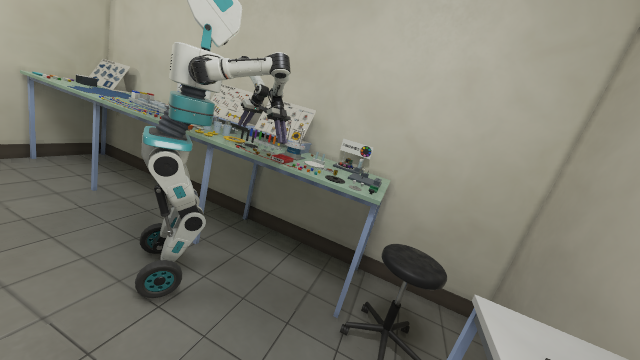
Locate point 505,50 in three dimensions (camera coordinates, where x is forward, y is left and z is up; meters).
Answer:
(1.543, -1.148, 0.801)

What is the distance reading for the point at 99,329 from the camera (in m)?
1.097

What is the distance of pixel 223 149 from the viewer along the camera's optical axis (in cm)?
160.9

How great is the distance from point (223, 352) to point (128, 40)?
306.9 cm

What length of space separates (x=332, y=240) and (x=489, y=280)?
3.871ft

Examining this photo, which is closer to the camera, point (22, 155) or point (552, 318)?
point (552, 318)

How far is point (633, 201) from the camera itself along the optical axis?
3.345 feet

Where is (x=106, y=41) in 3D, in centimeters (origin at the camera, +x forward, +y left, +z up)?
(265.9, 227.6, 147.7)

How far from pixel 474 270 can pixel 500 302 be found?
0.232 m

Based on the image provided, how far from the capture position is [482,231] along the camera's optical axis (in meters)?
1.746

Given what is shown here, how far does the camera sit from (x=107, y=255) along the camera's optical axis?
1507 millimetres

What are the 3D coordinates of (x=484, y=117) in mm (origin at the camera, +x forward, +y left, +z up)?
(1635, -1079, 410)

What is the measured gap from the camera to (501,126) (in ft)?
5.288

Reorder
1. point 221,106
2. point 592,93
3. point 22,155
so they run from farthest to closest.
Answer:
point 22,155, point 221,106, point 592,93

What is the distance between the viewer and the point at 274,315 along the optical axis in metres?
1.416

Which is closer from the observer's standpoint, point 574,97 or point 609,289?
point 609,289

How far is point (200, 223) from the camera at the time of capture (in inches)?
52.36

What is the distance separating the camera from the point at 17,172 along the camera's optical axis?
2.103 meters

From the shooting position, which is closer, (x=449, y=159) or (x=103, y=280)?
(x=103, y=280)

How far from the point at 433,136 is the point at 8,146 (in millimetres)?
3646

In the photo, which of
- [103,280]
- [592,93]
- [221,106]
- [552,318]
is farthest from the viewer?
[221,106]

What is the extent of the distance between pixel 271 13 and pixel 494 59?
5.451 feet

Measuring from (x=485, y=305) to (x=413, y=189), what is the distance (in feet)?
3.964
